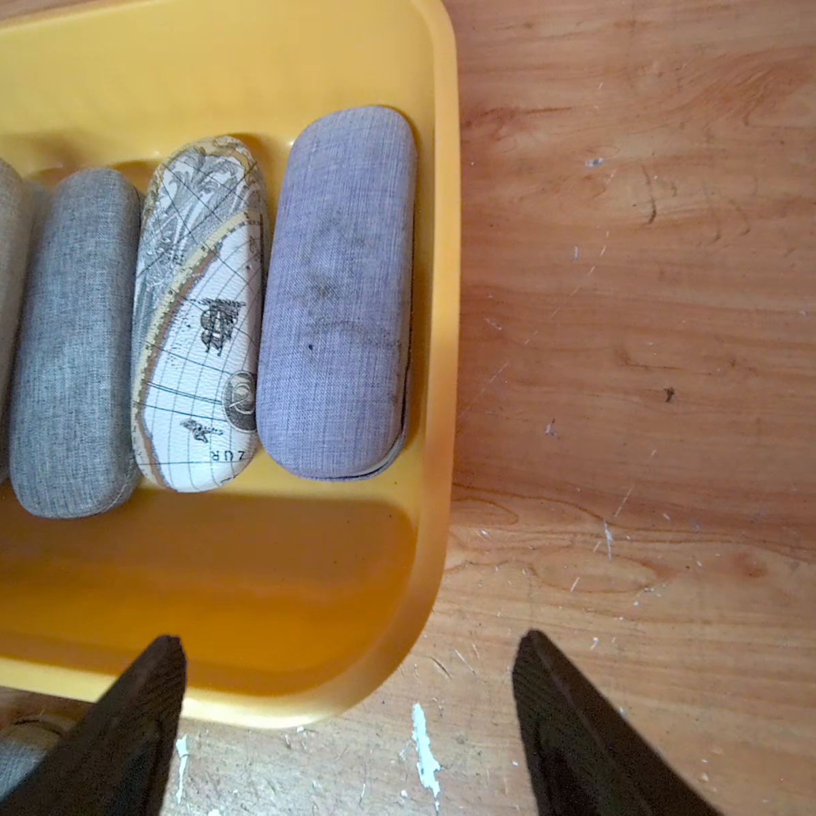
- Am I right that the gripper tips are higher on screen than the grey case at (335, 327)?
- No.
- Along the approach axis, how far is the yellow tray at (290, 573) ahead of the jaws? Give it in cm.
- About 8.5 centimeters.
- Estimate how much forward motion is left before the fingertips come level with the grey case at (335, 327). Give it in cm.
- About 10.9 centimeters.
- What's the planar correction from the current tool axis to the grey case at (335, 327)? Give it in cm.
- 0.8 centimeters left, 3.2 centimeters up.
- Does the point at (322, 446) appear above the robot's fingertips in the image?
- Yes.
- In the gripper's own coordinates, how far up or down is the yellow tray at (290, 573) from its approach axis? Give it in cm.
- 6.5 centimeters down.
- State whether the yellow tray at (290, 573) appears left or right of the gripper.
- Left.
